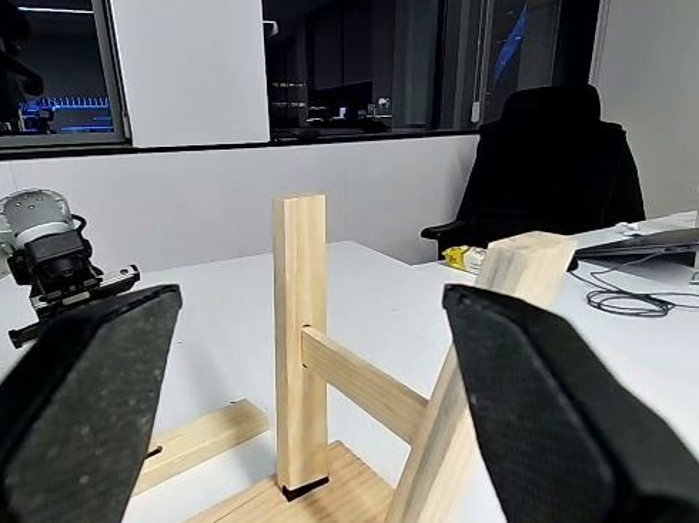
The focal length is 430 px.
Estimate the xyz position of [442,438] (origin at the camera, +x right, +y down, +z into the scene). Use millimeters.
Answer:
(42, 81, 198)

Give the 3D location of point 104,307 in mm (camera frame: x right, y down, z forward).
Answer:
(-45, 8, 77)

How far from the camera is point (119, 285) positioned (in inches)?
13.72

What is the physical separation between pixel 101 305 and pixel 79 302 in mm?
301

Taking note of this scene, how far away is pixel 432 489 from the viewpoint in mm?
206

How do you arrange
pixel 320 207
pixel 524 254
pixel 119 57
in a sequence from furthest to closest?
pixel 119 57, pixel 320 207, pixel 524 254

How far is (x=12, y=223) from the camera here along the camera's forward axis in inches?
13.61

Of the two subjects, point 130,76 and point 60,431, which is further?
point 130,76

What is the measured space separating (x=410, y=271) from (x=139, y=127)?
99.1 cm

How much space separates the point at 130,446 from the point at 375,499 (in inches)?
10.86

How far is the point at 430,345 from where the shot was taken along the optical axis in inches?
21.75

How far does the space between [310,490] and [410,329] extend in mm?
308

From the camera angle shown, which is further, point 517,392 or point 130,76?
point 130,76

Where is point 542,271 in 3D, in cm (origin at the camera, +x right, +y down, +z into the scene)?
(7.6, 0.4, 17.5)

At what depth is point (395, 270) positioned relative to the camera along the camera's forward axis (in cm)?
82.7

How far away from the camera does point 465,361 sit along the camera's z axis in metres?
0.093

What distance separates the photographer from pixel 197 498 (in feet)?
1.064

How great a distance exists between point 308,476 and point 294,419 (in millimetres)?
49

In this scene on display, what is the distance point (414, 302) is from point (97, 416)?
63.1 cm

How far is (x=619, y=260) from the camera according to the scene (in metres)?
0.848

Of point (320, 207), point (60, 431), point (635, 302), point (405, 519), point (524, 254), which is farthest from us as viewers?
point (635, 302)

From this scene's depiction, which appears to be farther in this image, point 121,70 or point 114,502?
point 121,70

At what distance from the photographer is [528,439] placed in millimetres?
70
